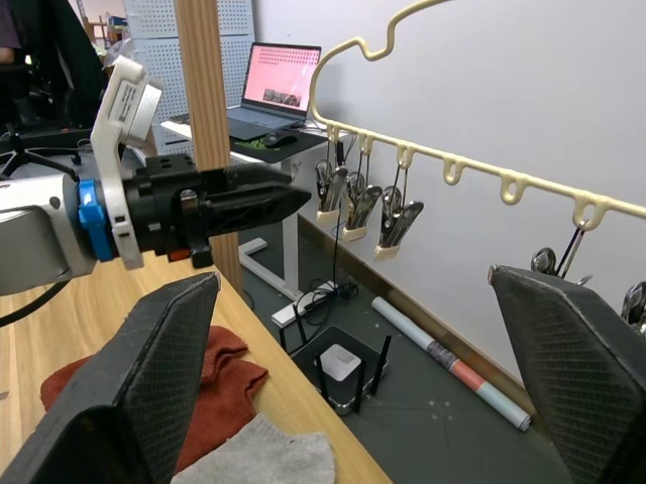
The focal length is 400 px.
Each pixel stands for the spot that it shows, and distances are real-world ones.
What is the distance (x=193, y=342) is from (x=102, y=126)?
16.8cm

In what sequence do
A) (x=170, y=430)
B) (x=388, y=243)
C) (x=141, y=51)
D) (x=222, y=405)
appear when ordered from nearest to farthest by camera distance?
1. (x=170, y=430)
2. (x=388, y=243)
3. (x=222, y=405)
4. (x=141, y=51)

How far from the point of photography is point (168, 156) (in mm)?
244

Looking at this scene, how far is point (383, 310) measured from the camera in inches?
55.42

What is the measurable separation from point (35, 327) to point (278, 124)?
90.8 cm

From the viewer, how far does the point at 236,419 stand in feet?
1.14

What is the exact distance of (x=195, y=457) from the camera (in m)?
0.32

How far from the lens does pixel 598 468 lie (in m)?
0.07

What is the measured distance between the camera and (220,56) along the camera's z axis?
16.57 inches

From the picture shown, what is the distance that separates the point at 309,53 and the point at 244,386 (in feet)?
3.49

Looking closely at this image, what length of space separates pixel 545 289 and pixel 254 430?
31.5cm

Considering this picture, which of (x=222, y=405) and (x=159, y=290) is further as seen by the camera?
(x=222, y=405)

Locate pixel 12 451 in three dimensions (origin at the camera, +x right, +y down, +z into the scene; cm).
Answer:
(-26.0, 17.7, 32.5)

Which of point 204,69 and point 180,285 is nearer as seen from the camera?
point 180,285

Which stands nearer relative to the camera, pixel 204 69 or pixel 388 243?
pixel 388 243

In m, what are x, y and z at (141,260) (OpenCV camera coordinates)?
(-0.106, 0.012, 0.228)

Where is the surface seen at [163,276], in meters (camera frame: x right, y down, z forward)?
(-0.211, 0.049, 0.517)

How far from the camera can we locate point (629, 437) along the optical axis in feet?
0.20

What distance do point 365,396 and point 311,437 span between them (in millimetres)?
865

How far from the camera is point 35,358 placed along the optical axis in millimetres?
406

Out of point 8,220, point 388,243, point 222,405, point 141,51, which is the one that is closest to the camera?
point 8,220

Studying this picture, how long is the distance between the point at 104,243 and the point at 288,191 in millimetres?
110

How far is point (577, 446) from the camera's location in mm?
71
